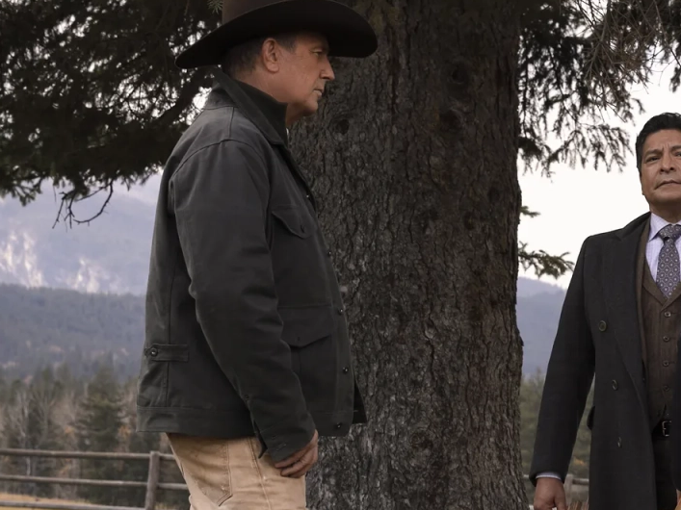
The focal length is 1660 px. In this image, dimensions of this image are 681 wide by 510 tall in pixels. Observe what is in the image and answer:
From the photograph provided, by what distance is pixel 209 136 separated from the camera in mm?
3976

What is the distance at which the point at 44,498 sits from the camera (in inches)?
1163

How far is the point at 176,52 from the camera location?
27.0 feet

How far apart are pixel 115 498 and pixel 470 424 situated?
56.6 meters

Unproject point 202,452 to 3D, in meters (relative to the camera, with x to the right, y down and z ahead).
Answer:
(-0.32, 0.46, 3.93)

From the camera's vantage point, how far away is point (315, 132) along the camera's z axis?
7.65 metres

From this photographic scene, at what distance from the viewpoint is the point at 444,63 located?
753 centimetres

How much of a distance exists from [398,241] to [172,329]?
11.6 ft

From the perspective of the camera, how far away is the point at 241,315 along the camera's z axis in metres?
3.78

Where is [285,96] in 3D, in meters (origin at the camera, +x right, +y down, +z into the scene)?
(-0.13, -0.39, 4.22)

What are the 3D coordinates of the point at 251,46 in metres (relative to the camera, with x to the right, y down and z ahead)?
(-0.21, -0.51, 4.20)

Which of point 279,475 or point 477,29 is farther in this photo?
point 477,29

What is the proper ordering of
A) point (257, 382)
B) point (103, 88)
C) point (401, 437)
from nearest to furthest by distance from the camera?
point (257, 382)
point (401, 437)
point (103, 88)

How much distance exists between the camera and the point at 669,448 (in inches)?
177

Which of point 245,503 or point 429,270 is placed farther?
point 429,270

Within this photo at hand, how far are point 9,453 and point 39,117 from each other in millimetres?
14908

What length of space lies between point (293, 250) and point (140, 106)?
5347mm

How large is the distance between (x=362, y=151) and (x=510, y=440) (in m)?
1.47

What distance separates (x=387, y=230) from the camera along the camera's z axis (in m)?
7.45

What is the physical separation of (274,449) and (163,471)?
70.9 feet

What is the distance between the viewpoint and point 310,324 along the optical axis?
4025 millimetres

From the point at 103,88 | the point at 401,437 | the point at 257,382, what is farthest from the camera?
the point at 103,88
